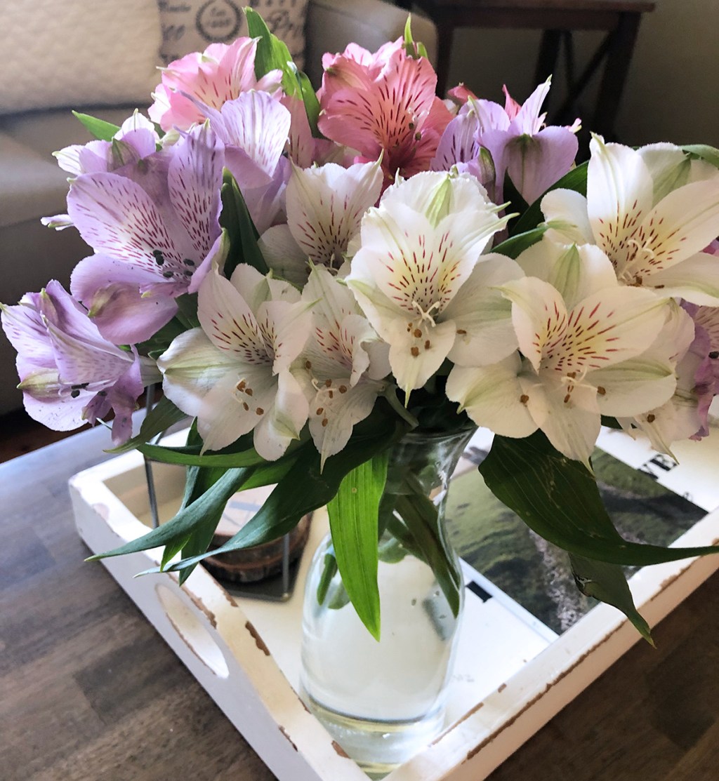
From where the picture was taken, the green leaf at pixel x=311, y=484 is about 446 mm away.
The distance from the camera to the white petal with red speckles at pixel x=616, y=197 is 405 mm.
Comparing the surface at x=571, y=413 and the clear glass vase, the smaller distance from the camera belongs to the surface at x=571, y=413.
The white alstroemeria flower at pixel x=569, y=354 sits 404 mm from the camera.
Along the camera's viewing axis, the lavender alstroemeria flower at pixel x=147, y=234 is 414 mm out.
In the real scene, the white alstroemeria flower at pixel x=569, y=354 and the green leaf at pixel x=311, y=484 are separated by 116 mm, point to point.
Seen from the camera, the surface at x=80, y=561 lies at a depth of 675 mm.
